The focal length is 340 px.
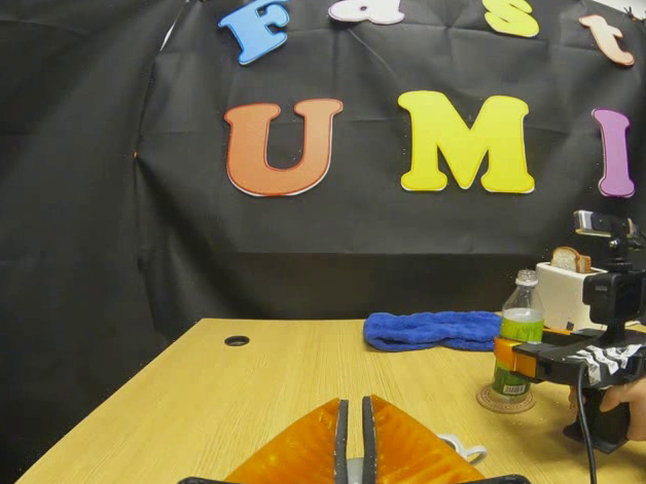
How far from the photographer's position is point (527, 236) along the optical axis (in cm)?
68.7

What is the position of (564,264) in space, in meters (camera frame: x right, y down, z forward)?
(0.526, 0.045, 0.579)

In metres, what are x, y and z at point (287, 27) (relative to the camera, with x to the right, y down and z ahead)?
(-0.126, -0.753, 0.804)

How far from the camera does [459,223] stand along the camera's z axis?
71.9cm

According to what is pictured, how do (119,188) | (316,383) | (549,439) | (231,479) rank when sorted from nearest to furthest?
(231,479) → (549,439) → (316,383) → (119,188)

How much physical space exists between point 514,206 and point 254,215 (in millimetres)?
634

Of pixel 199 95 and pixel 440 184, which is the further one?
pixel 199 95

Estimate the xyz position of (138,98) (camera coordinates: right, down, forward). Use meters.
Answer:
(-0.546, -0.488, 0.768)

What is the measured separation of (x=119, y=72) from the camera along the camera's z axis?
2.219ft

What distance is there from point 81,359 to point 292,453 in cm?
77.6

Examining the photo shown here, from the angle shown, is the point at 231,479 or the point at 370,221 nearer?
the point at 231,479

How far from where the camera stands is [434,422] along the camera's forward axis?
13.23 inches

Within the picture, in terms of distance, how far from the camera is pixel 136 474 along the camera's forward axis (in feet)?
0.712

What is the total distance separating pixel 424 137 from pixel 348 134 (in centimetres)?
18.6

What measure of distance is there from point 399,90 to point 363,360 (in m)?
0.722

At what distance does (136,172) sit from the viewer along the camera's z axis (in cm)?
79.0

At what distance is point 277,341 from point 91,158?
67.4 centimetres

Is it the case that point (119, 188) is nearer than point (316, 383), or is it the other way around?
point (316, 383)

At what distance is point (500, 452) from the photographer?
25.2 centimetres

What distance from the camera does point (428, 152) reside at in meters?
0.734

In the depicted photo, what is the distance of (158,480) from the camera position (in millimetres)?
216

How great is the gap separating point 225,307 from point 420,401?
0.580 meters

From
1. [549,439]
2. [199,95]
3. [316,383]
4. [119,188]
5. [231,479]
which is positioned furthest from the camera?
[199,95]
